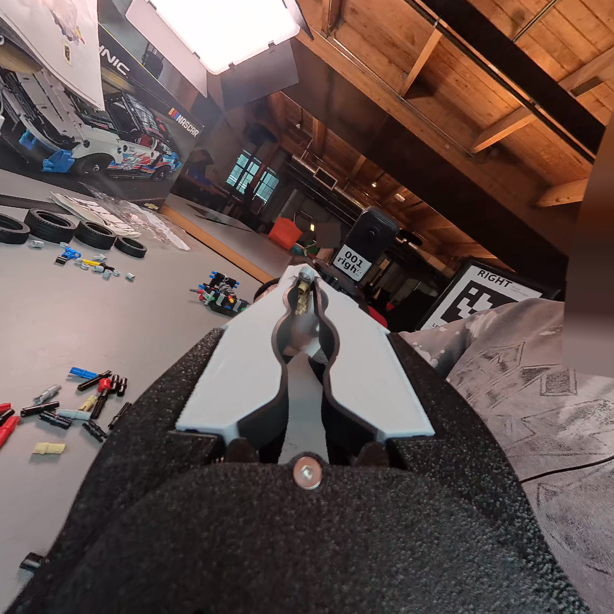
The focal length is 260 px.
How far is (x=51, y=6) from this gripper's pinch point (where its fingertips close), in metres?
0.466

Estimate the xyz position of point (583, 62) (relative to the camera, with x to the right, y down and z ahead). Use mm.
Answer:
(2368, -2099, 2209)

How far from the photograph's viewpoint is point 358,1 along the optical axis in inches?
115.22

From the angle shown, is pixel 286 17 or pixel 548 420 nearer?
pixel 548 420

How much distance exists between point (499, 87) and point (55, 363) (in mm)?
4263

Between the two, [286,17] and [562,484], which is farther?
[286,17]

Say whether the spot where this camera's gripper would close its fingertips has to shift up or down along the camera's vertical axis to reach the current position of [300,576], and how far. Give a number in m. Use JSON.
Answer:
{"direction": "down", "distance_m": 0.056}

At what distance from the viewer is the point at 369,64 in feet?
11.165

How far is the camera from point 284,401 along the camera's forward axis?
0.245ft

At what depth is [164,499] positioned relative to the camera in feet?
0.156

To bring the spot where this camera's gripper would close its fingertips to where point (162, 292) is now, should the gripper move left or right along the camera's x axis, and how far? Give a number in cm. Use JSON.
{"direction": "left", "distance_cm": 20.7}

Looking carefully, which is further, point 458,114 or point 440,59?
point 458,114

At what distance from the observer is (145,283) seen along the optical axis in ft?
1.186

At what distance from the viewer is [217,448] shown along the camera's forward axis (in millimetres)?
60

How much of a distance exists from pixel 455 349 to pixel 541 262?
492.6 centimetres

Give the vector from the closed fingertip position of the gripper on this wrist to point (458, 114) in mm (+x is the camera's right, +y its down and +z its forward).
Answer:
(2027, -2565, 3296)

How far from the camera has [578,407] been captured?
214 millimetres

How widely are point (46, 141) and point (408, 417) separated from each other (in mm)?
637

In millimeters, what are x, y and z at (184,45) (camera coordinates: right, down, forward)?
(-272, -583, 573)

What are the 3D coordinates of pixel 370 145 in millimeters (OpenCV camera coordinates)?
(945, -2399, 3815)

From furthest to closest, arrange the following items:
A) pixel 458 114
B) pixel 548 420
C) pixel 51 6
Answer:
pixel 458 114, pixel 51 6, pixel 548 420

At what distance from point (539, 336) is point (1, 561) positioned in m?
0.442

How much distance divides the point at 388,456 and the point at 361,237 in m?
0.255

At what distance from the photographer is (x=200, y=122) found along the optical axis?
631 millimetres

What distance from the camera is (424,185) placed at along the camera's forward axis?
3.860 metres

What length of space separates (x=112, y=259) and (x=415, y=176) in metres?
4.381

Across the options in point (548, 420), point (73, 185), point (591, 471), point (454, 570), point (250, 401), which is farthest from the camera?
point (73, 185)
